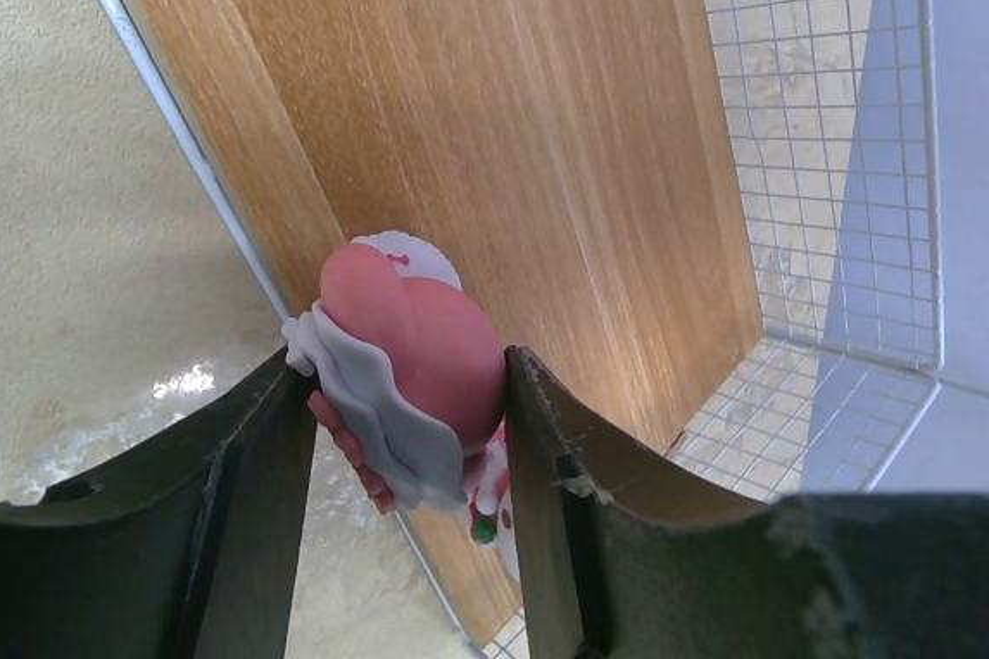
Prompt: What's the spacing between the jaw tips and the pink bear toy?
1) 0.022 m
2) 0.036 m
Response: 1

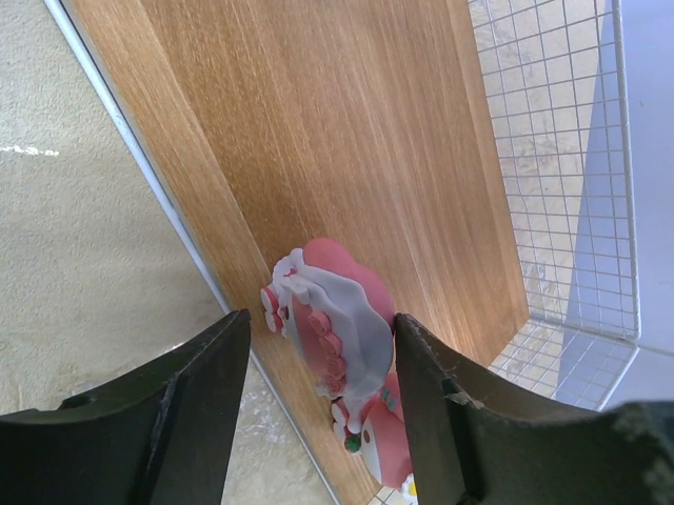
Prompt: What's the spacing between the jaw tips and the pink bear toy @ (x=329, y=304)?
1) 0.067 m
2) 0.022 m
3) 0.039 m
4) 0.116 m
Response: 2

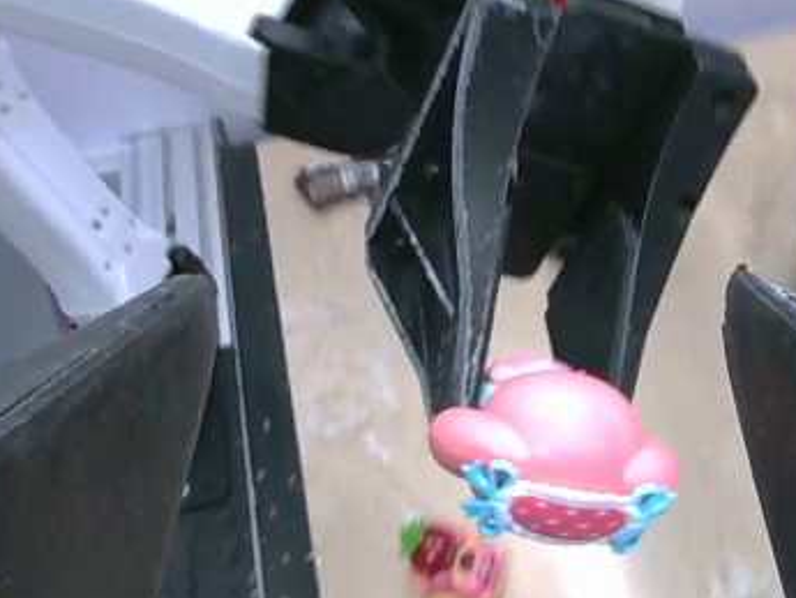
Prompt: What's the spacing between the jaw tips and the pink bear toy?
1) 0.188 m
2) 0.109 m
3) 0.064 m
4) 0.323 m
Response: 3

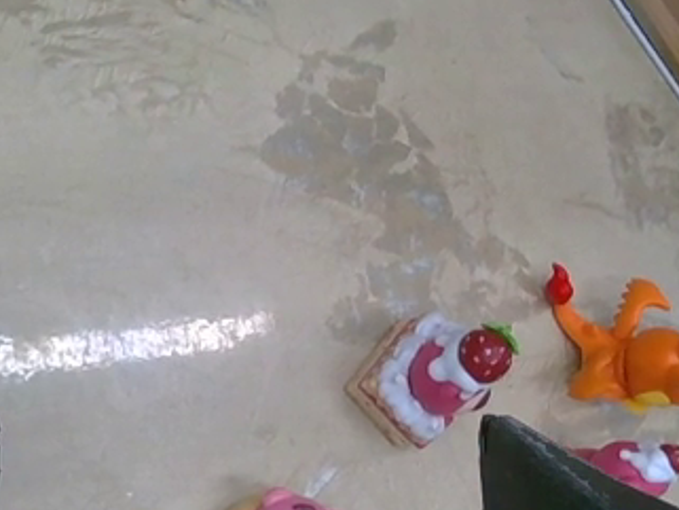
Prompt: What's the spacing between the jaw tips and the cake toy @ (x=432, y=371)?
1) 0.193 m
2) 0.888 m
3) 0.414 m
4) 0.090 m
Response: 1

